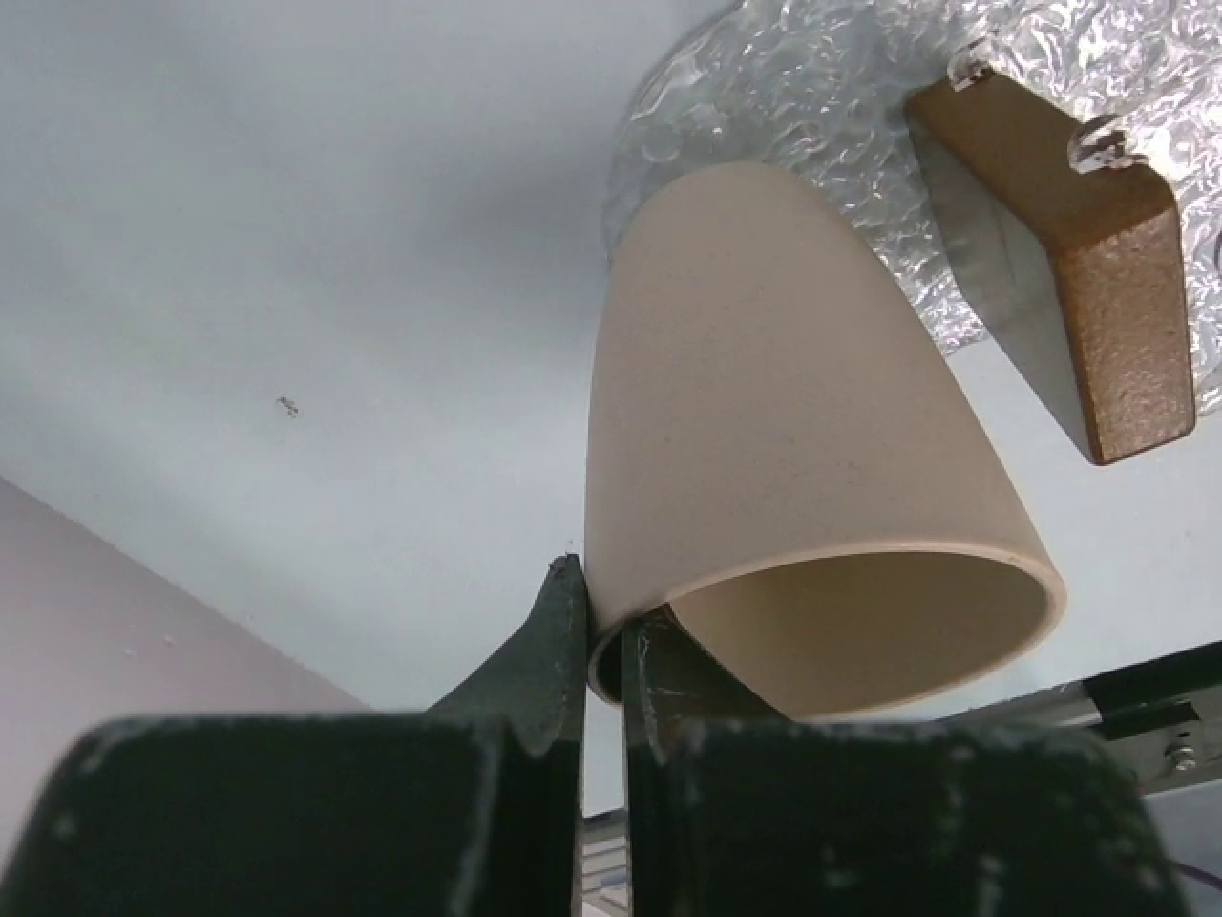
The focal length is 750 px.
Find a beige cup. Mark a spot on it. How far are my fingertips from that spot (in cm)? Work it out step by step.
Where the fingertips would meet: pixel (608, 553), depth ~ 14.9 cm
Beige cup: pixel (799, 486), depth ~ 10.2 cm
Forward = object depth - fingertip depth = 10.2 - 14.9 = -4.7 cm
Right of the fingertips ~ 2.7 cm
Down from the fingertips ~ -1.5 cm
Total distance = sqrt(forward**2 + right**2 + down**2) = sqrt((-4.7)**2 + 2.7**2 + (-1.5)**2) = 5.6 cm
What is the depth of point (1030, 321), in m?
0.15
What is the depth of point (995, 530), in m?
0.10
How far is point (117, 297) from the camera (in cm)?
20.4
